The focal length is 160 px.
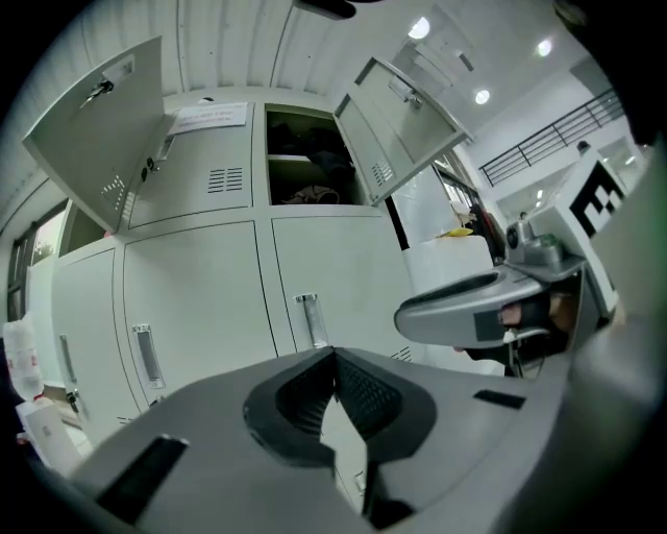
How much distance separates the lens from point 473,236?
0.491 m

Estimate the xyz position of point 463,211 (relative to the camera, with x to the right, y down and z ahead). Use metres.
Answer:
(1.444, -0.651, 1.384)

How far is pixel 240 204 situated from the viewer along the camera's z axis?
0.253 metres

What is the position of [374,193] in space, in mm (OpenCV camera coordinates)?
(105, -191, 361)

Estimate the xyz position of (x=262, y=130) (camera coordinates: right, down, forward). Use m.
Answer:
(-0.179, -0.355, 0.304)

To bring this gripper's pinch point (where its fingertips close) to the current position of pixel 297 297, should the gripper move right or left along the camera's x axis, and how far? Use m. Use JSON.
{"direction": "left", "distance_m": 0.066}

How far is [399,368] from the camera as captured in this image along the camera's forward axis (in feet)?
0.228

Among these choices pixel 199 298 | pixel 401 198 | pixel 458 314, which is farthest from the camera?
pixel 401 198

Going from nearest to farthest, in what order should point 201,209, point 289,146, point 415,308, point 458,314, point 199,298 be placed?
point 458,314 < point 415,308 < point 199,298 < point 201,209 < point 289,146

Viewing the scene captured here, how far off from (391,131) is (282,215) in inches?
12.31

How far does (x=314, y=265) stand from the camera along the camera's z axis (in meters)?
0.280

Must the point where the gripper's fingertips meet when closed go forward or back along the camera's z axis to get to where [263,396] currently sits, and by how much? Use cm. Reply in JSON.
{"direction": "back", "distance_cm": 6.3}

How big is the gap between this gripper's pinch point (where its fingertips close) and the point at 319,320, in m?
0.159

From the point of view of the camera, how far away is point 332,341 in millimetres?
262

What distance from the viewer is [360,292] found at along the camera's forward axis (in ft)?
0.993

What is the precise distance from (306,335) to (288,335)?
31mm

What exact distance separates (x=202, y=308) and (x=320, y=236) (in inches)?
9.32

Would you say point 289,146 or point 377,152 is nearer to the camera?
point 377,152

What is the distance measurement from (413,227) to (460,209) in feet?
5.197

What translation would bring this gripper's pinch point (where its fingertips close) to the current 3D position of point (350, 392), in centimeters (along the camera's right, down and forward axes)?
(0.3, 2.1, -2.9)

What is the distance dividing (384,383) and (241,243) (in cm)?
27.0

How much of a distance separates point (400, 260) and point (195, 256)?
0.417m

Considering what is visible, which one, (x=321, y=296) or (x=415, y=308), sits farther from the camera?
(x=321, y=296)

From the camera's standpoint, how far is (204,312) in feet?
0.651

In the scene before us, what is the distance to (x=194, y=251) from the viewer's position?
0.209m

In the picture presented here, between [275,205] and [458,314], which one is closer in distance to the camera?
[458,314]

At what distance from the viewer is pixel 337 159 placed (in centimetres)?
37.2
